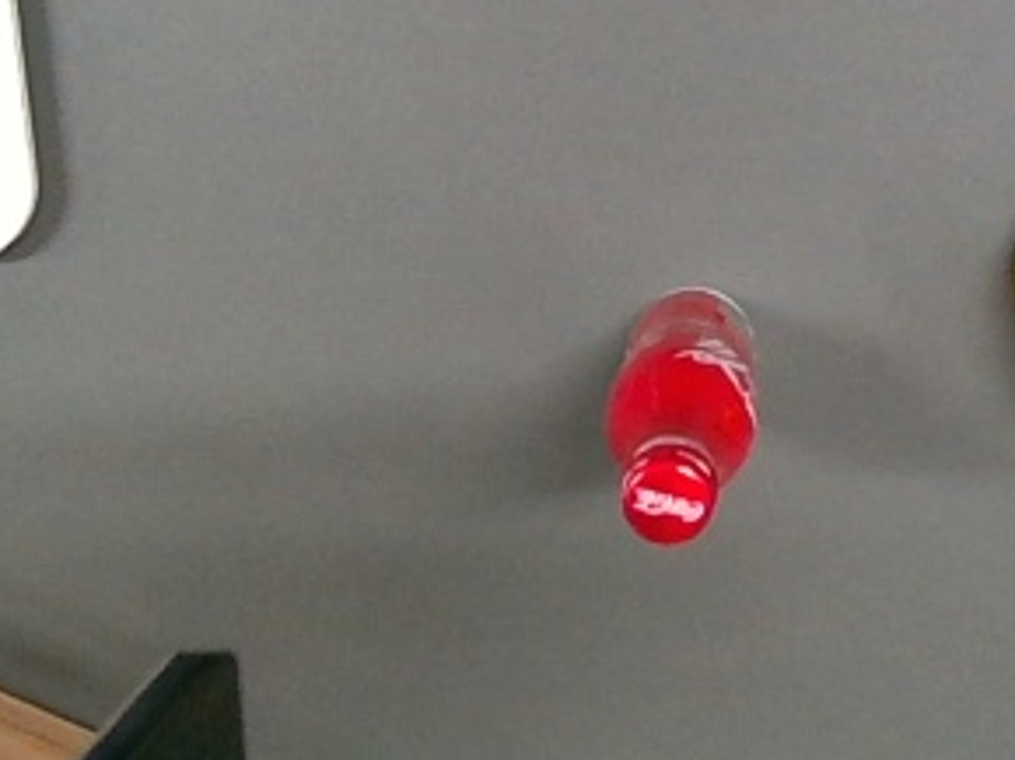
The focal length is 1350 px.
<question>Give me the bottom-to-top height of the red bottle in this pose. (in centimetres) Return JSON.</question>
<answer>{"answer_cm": 18.4}</answer>
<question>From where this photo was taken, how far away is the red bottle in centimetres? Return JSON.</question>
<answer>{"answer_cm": 43.6}</answer>
